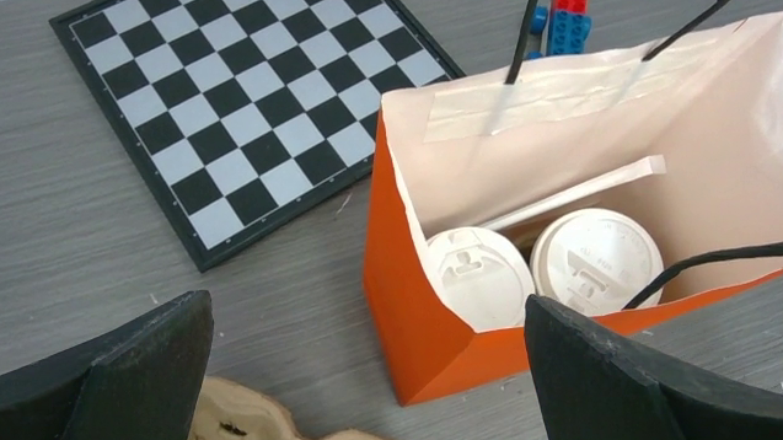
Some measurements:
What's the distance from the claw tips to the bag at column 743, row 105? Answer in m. Around 0.261 meters to the bag at column 743, row 105.
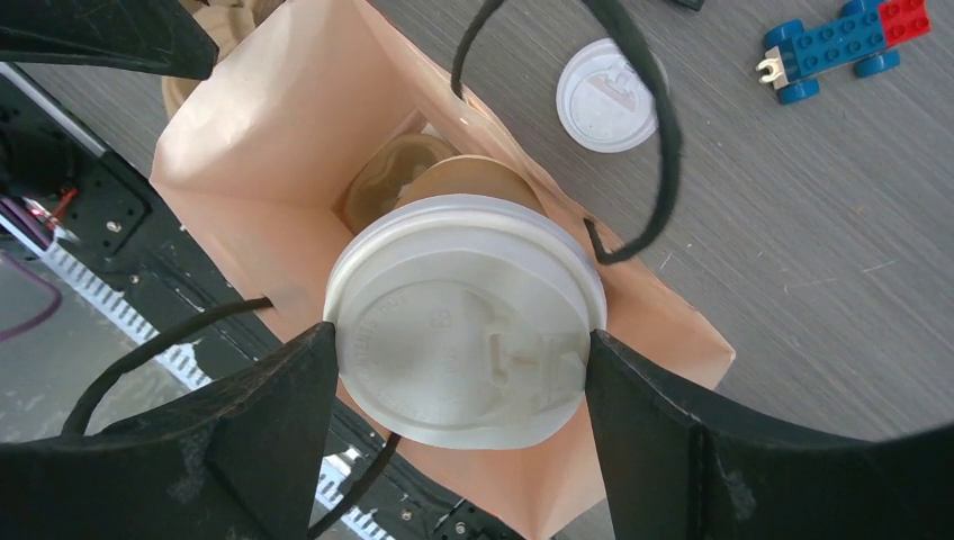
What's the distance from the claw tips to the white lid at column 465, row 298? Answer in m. Around 0.022 meters to the white lid at column 465, row 298.
